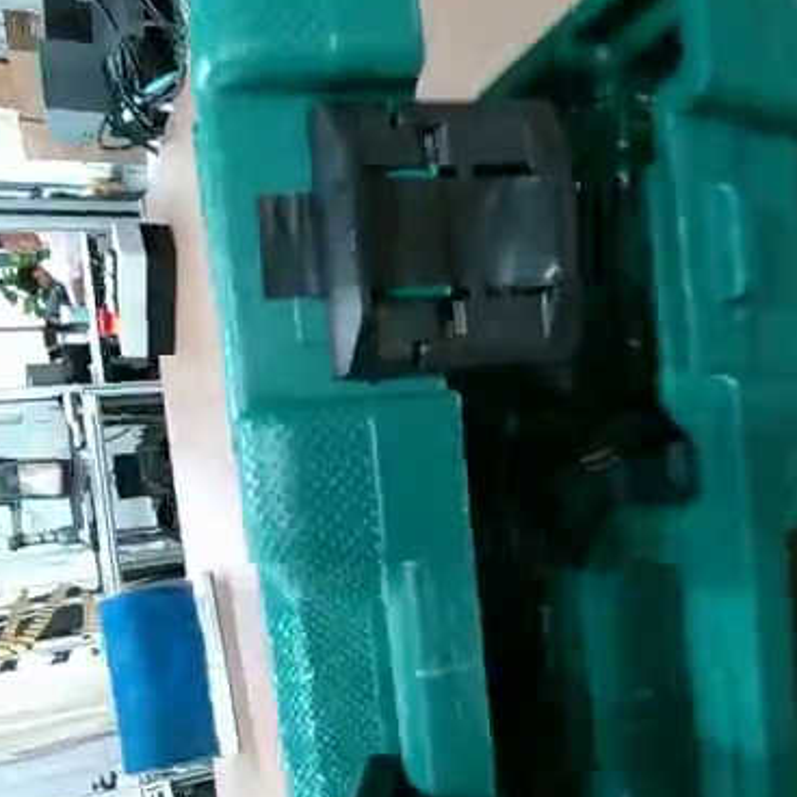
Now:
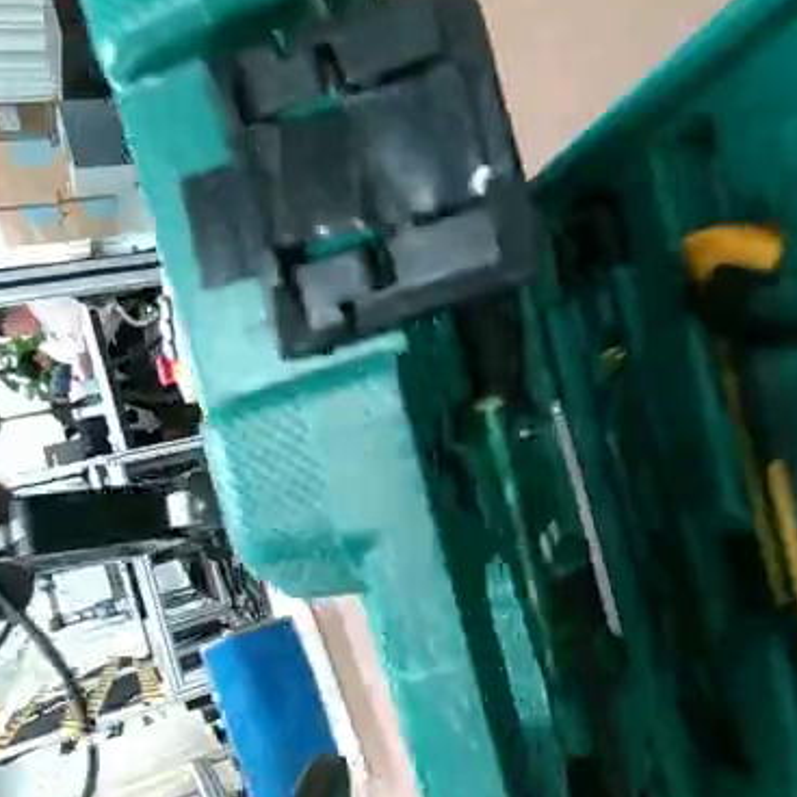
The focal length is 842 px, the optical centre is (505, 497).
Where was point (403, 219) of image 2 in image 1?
moved
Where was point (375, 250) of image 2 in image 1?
moved
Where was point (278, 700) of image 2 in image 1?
[163, 661]
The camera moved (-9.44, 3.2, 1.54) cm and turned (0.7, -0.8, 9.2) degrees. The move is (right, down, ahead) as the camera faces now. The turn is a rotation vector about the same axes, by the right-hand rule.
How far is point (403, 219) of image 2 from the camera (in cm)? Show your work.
Same point in image 1: it moved, so can't triangulate
Estimated depth ≈ 10.7 cm
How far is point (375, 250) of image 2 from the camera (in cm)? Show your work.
Same point in image 1: it moved, so can't triangulate
Estimated depth ≈ 10.8 cm
